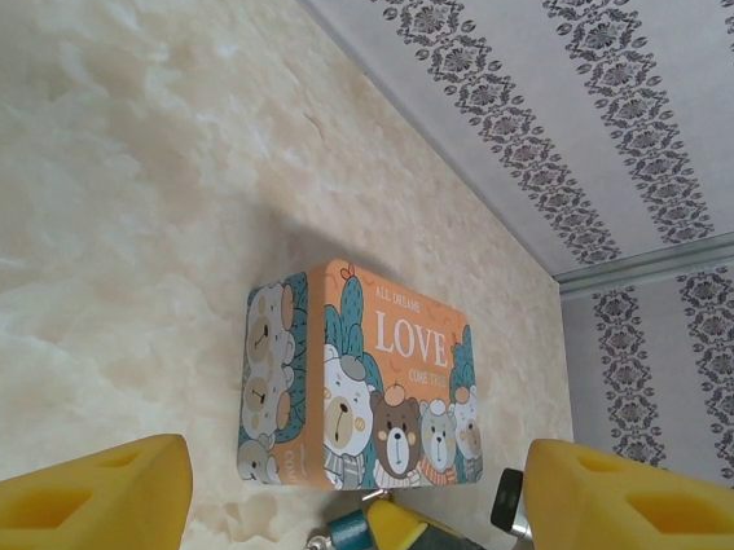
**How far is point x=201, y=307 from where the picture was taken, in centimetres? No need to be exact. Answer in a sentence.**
From the lens, point x=201, y=307 is about 31 centimetres away.

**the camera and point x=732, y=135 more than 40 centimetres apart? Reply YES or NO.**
YES

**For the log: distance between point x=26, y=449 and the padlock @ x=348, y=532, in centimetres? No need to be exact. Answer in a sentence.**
The direct distance between point x=26, y=449 and the padlock @ x=348, y=532 works out to 20 centimetres.

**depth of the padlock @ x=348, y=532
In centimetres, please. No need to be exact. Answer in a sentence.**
The camera is separated from the padlock @ x=348, y=532 by 33 centimetres.

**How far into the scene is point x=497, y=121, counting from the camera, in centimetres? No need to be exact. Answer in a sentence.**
Along the camera's viewing axis, point x=497, y=121 is 64 centimetres out.

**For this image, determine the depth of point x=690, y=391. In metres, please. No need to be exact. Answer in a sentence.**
From the lens, point x=690, y=391 is about 0.76 metres away.

